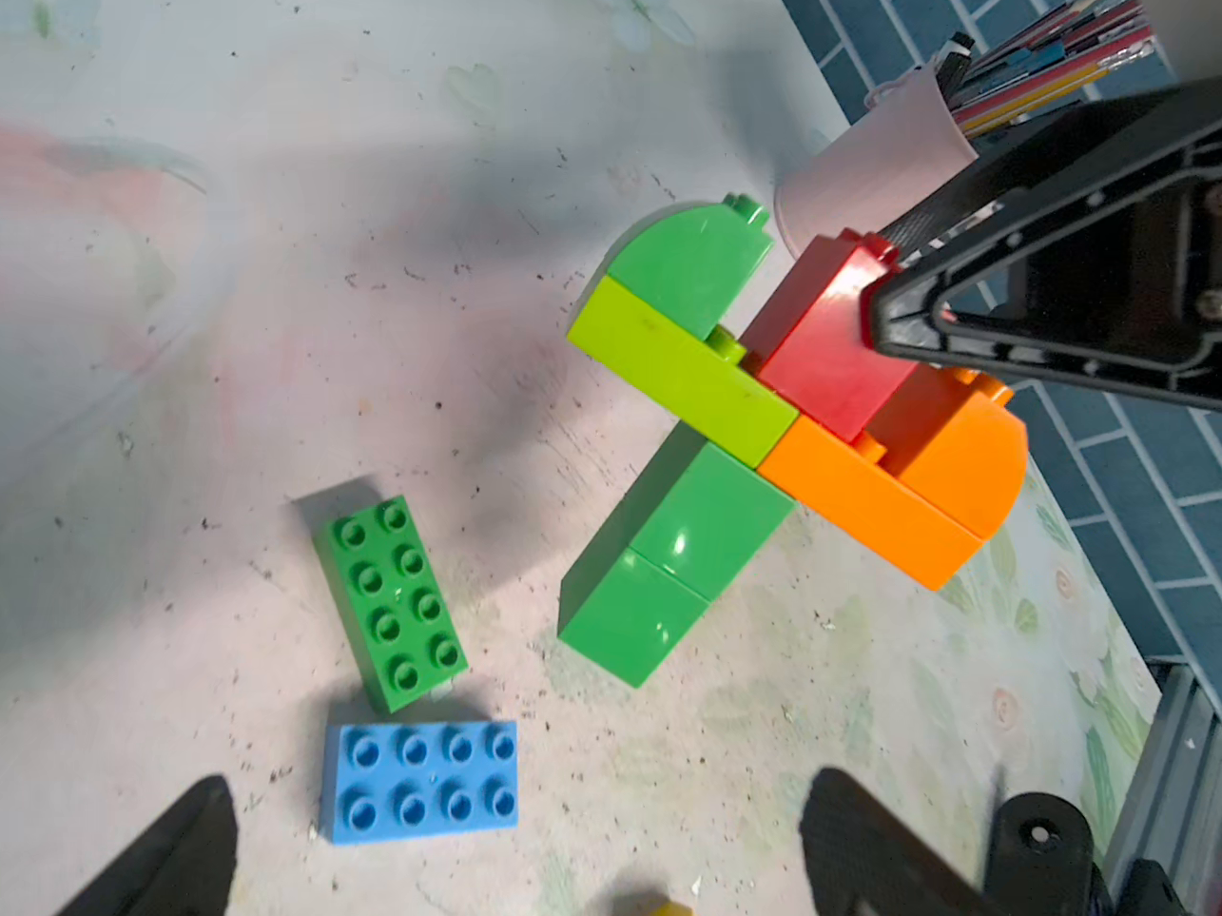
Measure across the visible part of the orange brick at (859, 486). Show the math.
Physical span: about 6.4 cm
Endpoints: (784, 436), (967, 559)
Span in the image = sqrt((967 - 784)^2 + (559 - 436)^2) = 220 px
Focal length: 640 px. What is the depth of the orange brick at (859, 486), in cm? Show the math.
Depth = focal length * physical span / span in the image = 640 * 6.4 / 220 = 18.6 cm
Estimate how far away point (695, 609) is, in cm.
20.5
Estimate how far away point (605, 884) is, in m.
0.247
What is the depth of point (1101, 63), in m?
0.358
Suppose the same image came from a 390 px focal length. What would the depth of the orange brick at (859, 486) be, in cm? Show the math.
Depth = focal length * physical span / span in the image = 390 * 6.4 / 220 = 11.3 cm
